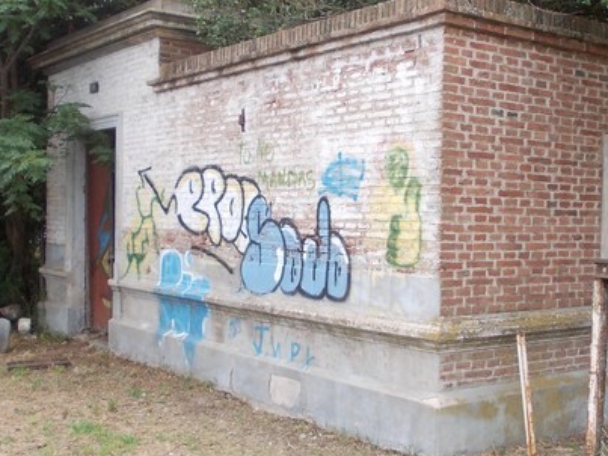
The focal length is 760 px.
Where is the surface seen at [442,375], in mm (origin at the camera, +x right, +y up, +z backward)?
(1022, -1083, -5499)

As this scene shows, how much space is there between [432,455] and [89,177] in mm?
7474

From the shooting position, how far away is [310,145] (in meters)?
6.82

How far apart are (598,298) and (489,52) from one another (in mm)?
2088

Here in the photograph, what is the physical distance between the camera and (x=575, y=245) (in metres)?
6.26

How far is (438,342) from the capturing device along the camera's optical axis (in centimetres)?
540

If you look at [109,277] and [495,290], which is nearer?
[495,290]

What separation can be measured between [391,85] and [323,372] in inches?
98.4

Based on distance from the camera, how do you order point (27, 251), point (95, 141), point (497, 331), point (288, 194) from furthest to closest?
point (27, 251)
point (95, 141)
point (288, 194)
point (497, 331)

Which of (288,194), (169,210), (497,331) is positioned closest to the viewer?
(497,331)

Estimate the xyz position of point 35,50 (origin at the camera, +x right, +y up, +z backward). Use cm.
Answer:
(-411, 272, -1203)

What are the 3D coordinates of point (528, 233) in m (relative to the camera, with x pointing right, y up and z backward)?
(1.80, -0.04, -5.97)

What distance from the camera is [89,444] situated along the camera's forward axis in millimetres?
6228

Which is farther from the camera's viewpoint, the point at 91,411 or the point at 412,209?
the point at 91,411

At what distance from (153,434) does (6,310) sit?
6.54 metres

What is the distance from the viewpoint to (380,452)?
5767mm

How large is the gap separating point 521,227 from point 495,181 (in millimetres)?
455

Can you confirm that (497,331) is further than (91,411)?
No

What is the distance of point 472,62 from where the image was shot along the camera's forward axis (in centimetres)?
565

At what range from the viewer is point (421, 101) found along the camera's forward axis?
5663mm

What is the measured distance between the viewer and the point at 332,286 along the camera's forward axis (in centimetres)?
646

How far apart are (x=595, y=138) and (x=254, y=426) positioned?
388cm

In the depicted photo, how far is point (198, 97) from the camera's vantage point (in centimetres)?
844
